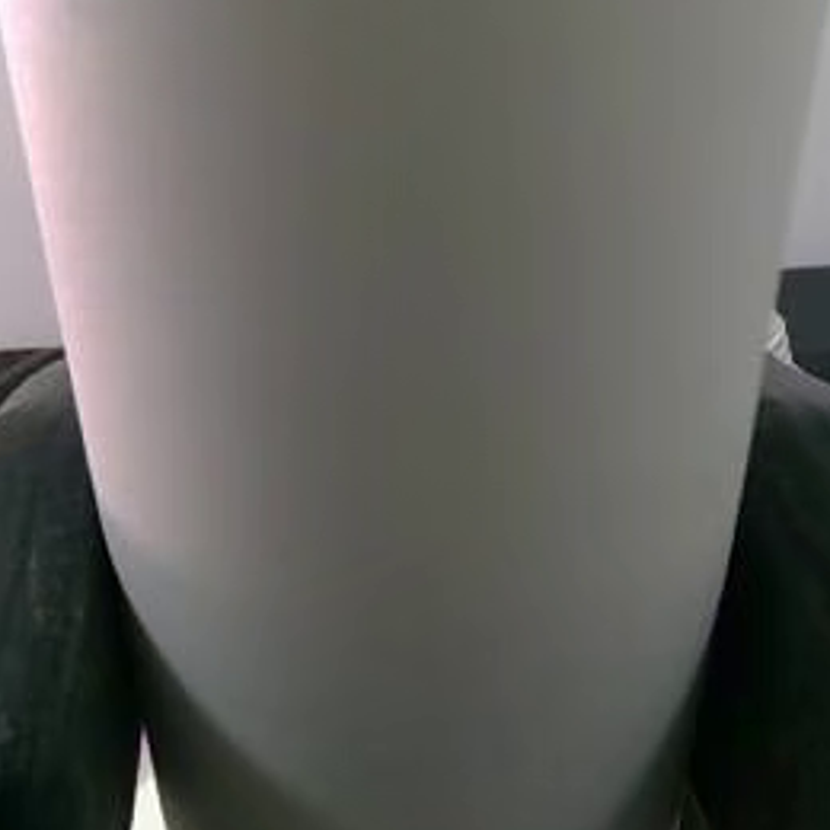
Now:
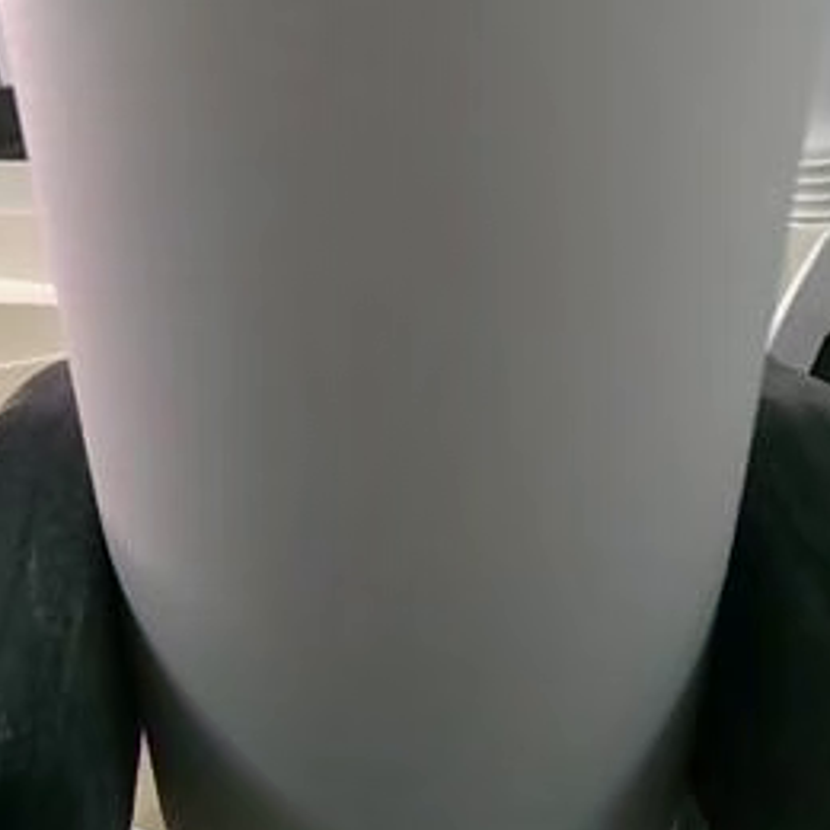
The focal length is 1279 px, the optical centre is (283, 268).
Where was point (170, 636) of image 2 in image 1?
on the gripper
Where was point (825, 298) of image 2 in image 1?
hidden
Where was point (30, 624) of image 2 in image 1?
on the gripper
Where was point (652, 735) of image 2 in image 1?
on the gripper
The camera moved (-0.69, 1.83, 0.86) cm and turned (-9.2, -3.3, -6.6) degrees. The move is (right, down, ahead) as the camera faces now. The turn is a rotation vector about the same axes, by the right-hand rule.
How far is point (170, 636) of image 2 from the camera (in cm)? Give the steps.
In image 1: it moves with the camera, so can't triangulate
Depth by eye ≈ 6.6 cm
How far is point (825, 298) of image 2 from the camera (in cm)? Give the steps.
In image 1: hidden, so can't triangulate
Depth by eye ≈ 38.5 cm
